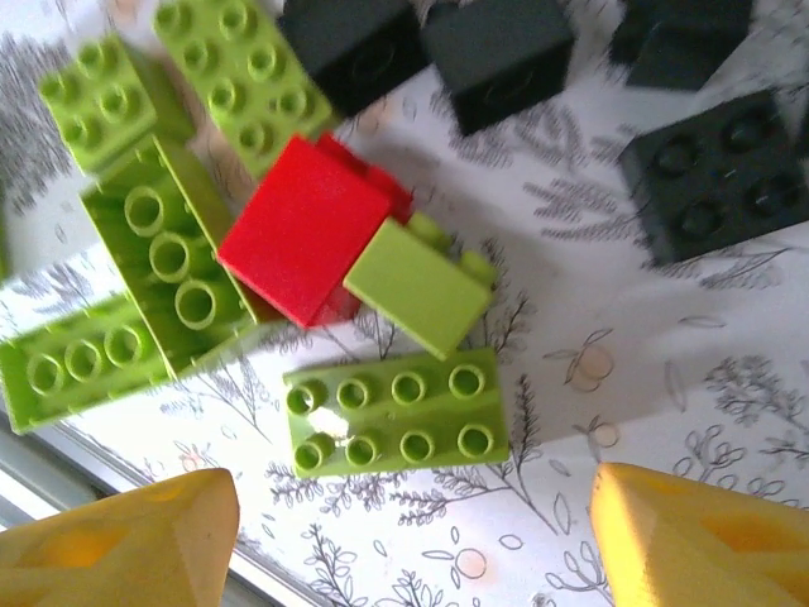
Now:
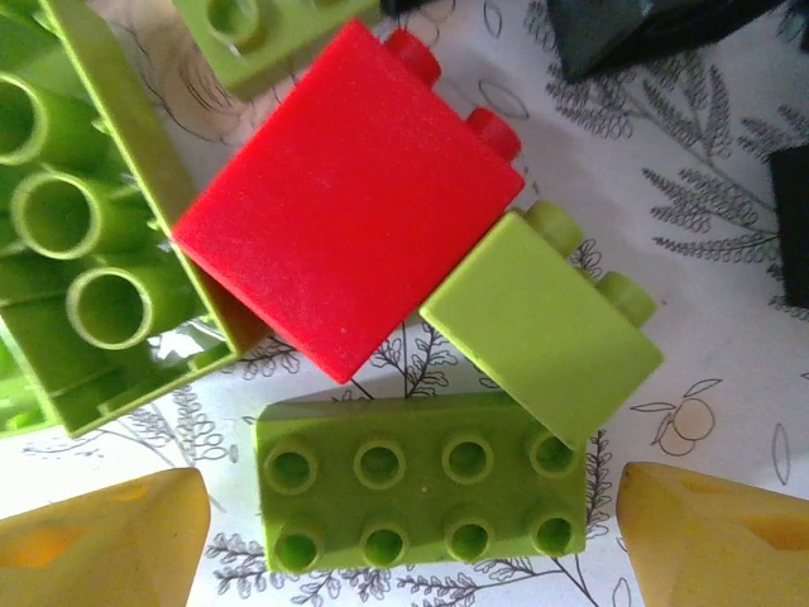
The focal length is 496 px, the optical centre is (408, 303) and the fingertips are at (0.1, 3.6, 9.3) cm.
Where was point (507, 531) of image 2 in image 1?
[443, 442]
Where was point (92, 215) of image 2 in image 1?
[186, 255]
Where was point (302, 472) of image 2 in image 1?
[307, 403]
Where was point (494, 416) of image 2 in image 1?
[426, 359]
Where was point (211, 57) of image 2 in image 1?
[245, 162]
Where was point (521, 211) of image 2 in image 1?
[405, 220]
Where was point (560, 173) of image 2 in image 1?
[466, 195]
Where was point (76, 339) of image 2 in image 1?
[180, 325]
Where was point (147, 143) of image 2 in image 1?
[212, 213]
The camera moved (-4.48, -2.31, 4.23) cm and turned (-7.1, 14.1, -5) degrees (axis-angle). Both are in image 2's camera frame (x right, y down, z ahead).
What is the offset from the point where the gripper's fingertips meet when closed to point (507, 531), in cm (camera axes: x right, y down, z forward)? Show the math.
In image 1: (443, 442)
Lens distortion: small
Without the rotation = (443, 442) rotated by (7.1, -14.1, 5) degrees = (311, 376)
Parallax in x = 311 - 507 = -196 px
Pixels from centre = 311 - 408 = -97 px
Depth = (focal length * move right - pixels from centre * move ahead) / parallax = (496 * (-4.48) - (-97) * 4.23) / (-196) = (-2222.08 - (-410.31)) / (-196) = -1811.77 / (-196) = 9.2 cm
Right of the camera = (x - centre x) * depth / focal length = (507 - 408) * 9.2 / 496 = 1.8 cm
Down from the camera = (y - centre y) * depth / focal length = (531 - 303) * 9.2 / 496 = 4.2 cm
From the fingertips = (right, down, depth) - fingertips = (1.8, 4.2, 9.2) - (0.1, 3.6, 9.3) = (1.7, 0.6, -0.1) cm
Between the fingers? yes
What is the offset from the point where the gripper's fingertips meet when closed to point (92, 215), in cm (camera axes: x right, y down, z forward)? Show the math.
In image 1: (186, 255)
Lens distortion: small
Without the rotation = (186, 255) rotated by (7.1, -14.1, 5) degrees = (19, 149)
Parallax in x = 19 - 92 = -73 px
Pixels from centre = 19 - 408 = -389 px
Depth = (focal length * move right - pixels from centre * move ahead) / parallax = (496 * (-4.48) - (-389) * 4.23) / (-73) = (-2222.08 - (-1645.47)) / (-73) = -576.61 / (-73) = 7.9 cm
Right of the camera = (x - centre x) * depth / focal length = (92 - 408) * 7.9 / 496 = -5.0 cm
Down from the camera = (y - centre y) * depth / focal length = (215 - 303) * 7.9 / 496 = -1.4 cm
From the fingertips = (right, down, depth) - fingertips = (-5.0, -1.4, 7.9) - (0.1, 3.6, 9.3) = (-5.1, -5.0, -1.4) cm
Between the fingers? no
